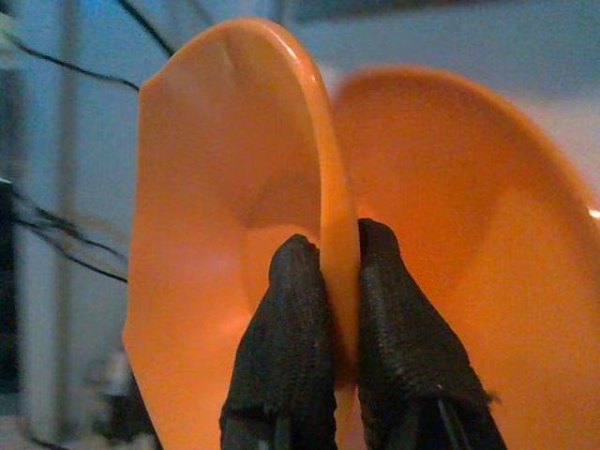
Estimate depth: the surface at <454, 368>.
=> About 0.06 m.
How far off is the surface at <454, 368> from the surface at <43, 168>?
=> About 0.46 m.
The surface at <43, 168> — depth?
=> About 0.40 m.
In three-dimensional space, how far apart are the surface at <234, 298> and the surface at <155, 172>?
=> About 0.08 m.
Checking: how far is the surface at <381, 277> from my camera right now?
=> About 0.07 m.
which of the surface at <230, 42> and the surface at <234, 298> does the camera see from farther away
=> The surface at <234, 298>.
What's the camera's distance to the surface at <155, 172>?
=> About 0.21 m.
